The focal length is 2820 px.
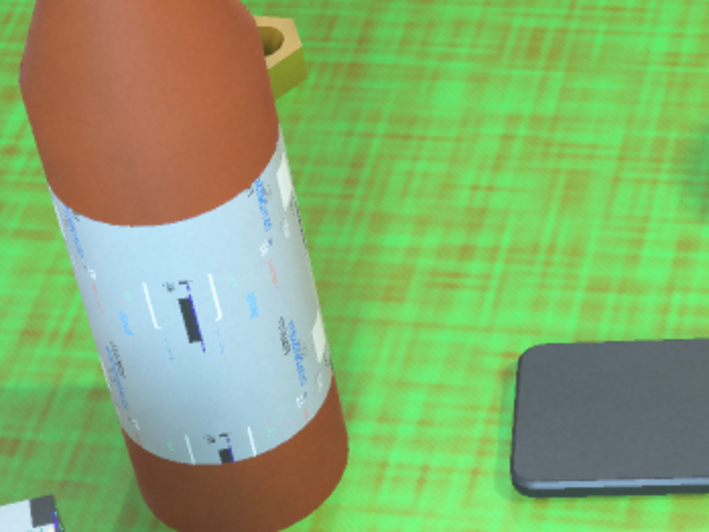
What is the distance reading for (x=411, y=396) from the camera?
100.7 centimetres

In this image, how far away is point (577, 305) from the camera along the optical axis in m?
1.028

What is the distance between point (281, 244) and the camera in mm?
901

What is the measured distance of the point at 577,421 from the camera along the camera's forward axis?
976 mm
